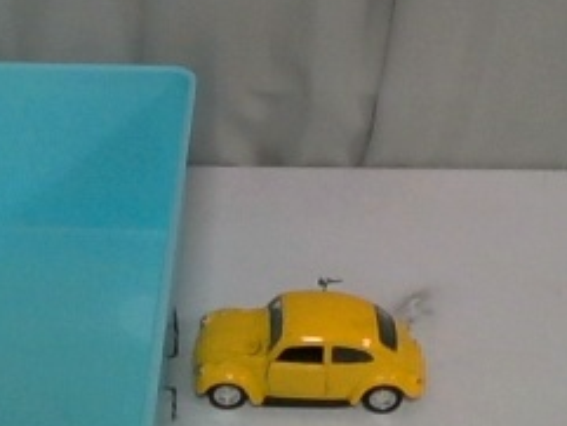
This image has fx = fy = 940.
need width of the toy at pixel (316, 347)
In mm, please. Roughly is fine.
49

What is the length of the toy at pixel (316, 347) at its widest or tallest, whichever is longer? In mm, please. Roughly is fine.
102

From the camera, how far is the toy at pixel (316, 347)? In mm, please. Roughly is fine.
411

